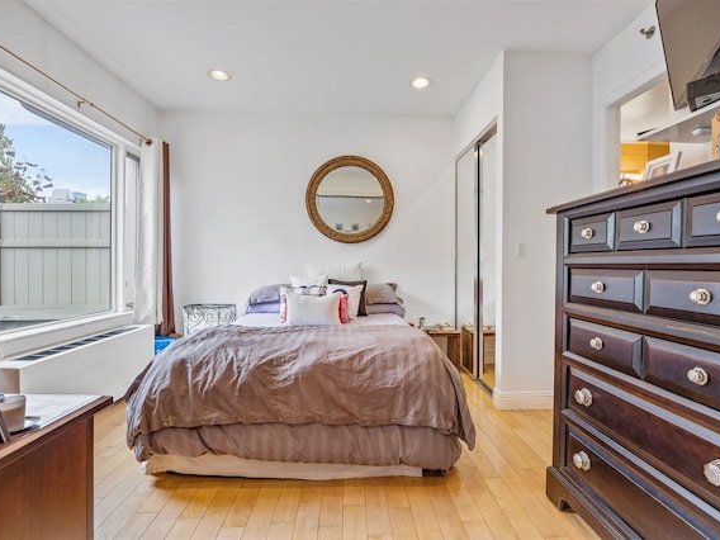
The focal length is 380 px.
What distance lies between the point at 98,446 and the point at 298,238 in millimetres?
2413

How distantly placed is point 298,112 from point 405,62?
1409 mm

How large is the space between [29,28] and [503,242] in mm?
3378

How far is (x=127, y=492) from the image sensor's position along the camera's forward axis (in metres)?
1.82

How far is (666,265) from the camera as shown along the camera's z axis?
1.11 meters

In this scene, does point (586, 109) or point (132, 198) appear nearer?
point (586, 109)

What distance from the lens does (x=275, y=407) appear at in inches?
71.9

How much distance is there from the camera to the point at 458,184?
405cm

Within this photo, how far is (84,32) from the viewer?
2618mm

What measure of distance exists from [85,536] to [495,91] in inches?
133

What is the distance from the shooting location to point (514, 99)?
110 inches

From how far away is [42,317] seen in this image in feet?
8.68

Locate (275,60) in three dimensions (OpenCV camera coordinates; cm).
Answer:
(-64, -161, 294)

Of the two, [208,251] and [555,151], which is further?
[208,251]

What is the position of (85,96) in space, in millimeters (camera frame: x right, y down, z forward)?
(-2038, -1287, 2884)

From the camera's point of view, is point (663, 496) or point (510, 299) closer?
point (663, 496)

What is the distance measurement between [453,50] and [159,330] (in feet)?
11.7

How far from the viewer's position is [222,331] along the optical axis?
2.32 meters

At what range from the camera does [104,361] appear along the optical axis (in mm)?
2748

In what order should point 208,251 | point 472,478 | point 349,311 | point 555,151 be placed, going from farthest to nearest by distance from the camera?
1. point 208,251
2. point 349,311
3. point 555,151
4. point 472,478

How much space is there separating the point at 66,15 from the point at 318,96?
1855 mm

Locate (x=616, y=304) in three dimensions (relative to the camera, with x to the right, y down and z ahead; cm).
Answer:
(90, 12, 131)

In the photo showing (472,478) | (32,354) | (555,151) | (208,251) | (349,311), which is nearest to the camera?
(472,478)
